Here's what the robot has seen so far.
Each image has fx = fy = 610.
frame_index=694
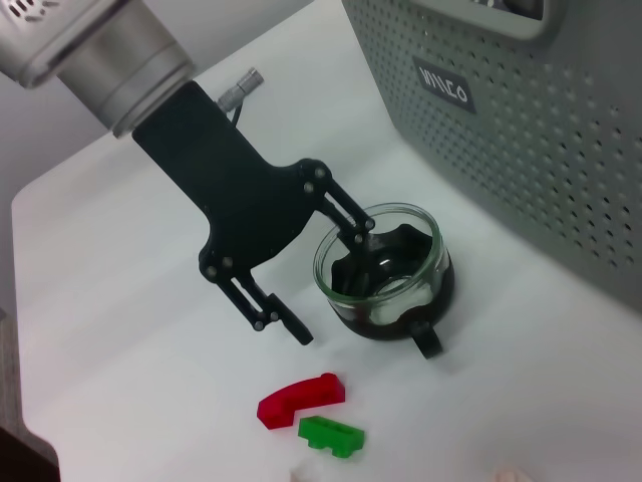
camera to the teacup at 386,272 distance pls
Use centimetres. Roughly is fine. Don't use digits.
thirty-eight centimetres
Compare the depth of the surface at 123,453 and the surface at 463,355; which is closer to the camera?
the surface at 463,355
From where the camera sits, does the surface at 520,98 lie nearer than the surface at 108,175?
yes
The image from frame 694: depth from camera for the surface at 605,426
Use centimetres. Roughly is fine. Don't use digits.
twenty-seven centimetres
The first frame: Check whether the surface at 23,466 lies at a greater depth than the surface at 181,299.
yes
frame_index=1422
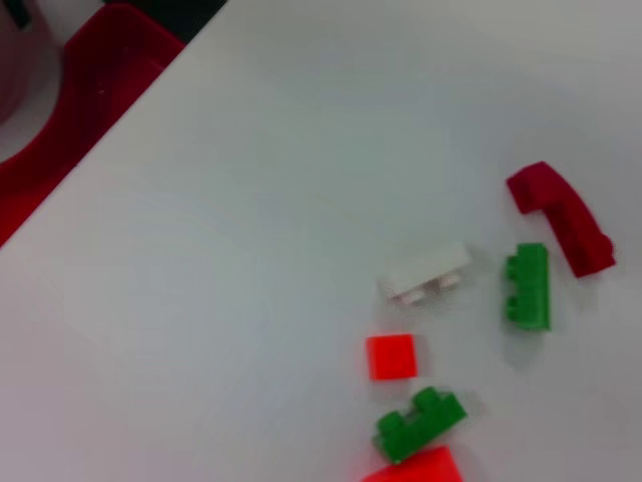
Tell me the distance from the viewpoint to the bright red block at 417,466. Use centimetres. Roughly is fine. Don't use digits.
twenty-one centimetres
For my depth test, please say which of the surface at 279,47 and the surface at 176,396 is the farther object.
the surface at 279,47
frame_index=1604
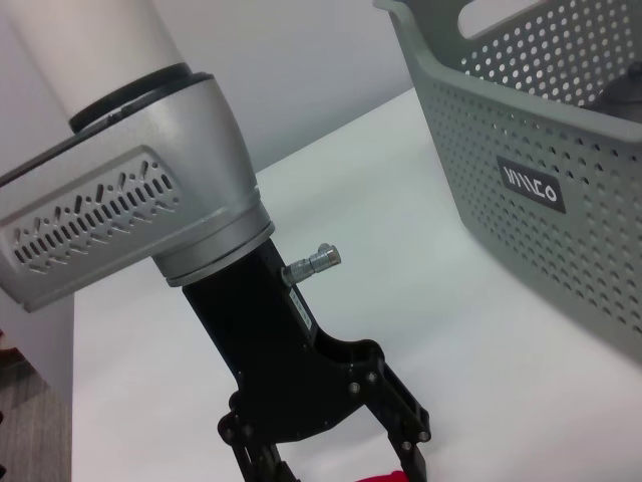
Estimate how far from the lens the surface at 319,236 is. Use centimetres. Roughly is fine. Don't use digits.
fifty-nine centimetres
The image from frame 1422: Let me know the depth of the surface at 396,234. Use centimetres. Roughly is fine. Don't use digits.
twenty-four centimetres
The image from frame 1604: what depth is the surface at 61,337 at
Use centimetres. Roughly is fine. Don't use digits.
eighty-nine centimetres
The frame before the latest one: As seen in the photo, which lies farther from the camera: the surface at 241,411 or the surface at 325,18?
the surface at 325,18
